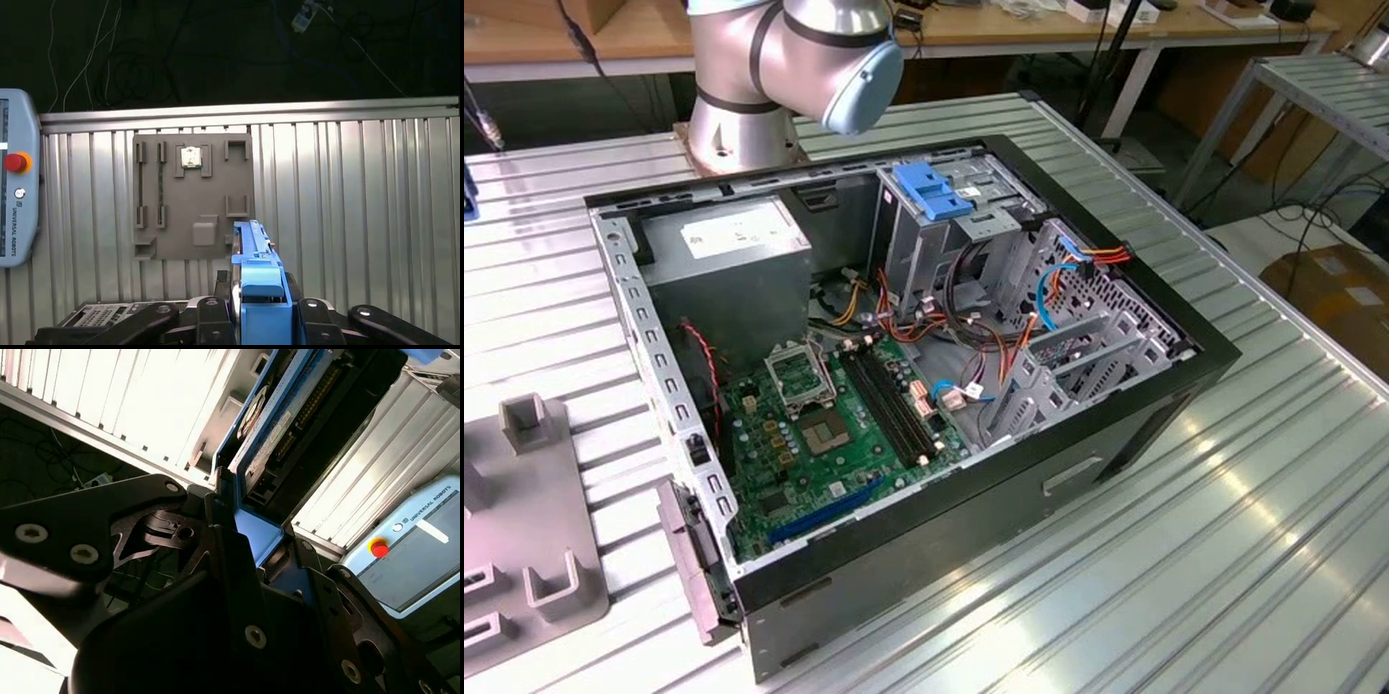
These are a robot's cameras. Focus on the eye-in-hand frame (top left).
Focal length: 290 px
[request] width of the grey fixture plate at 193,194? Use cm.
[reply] Approx. 20.7 cm.
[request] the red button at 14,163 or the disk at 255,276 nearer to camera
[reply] The disk.
